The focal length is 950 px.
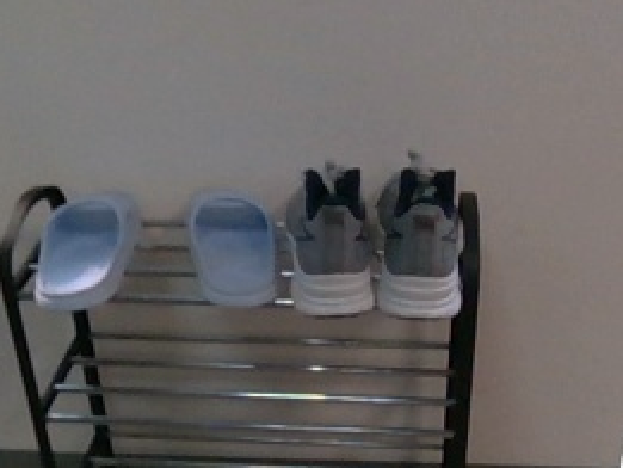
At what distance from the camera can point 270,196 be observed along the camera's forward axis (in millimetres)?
1066

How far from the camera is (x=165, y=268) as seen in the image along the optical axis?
111.4cm

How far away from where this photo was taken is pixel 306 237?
965 mm

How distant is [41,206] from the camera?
1088mm

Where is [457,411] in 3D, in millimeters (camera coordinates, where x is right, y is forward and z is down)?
(162, 1042, 198)

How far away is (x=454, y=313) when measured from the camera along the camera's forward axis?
3.152 ft

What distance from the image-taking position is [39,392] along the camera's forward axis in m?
1.230

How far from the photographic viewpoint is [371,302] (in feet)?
3.223

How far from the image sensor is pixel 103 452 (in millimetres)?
1267

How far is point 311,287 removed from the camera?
3.200 feet
